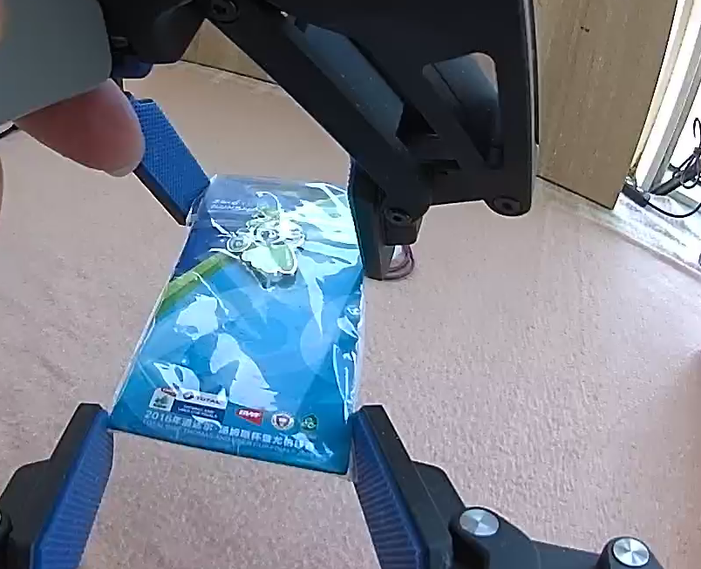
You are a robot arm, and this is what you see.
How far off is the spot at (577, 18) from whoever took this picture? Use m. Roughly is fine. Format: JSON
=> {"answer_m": 0.41}
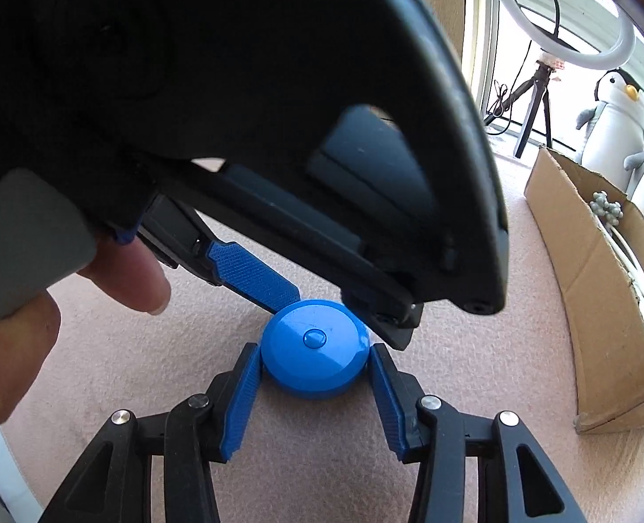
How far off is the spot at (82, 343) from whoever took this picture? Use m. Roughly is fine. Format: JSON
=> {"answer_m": 0.13}
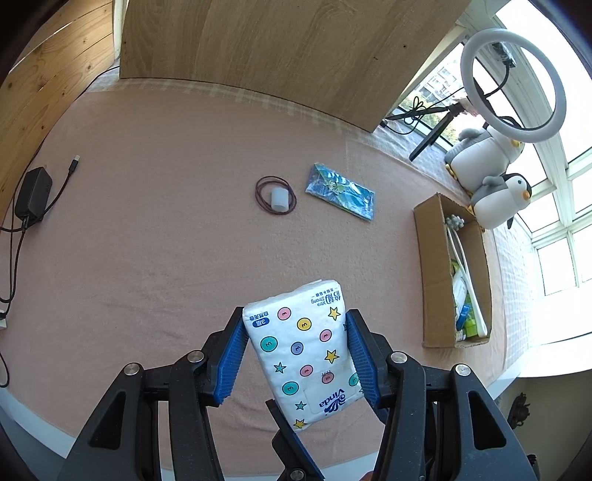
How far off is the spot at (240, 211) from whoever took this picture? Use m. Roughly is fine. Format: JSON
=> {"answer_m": 0.27}
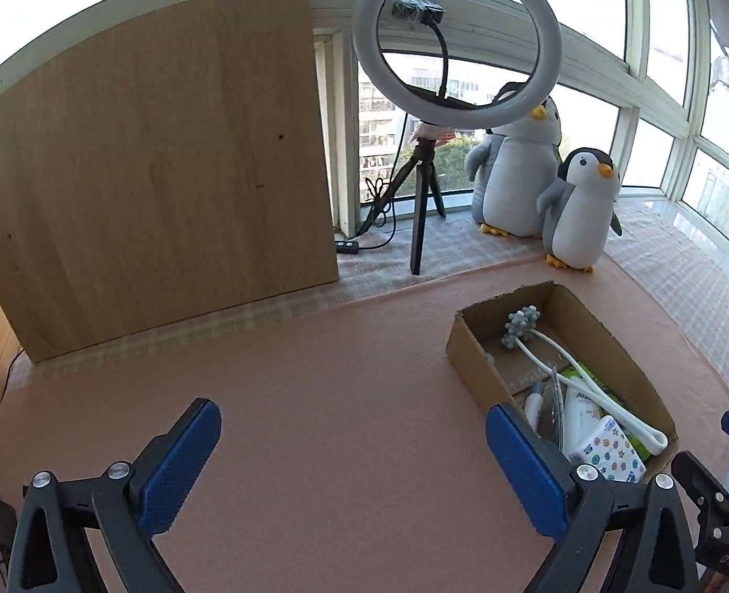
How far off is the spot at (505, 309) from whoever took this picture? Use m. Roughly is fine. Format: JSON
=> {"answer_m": 0.34}
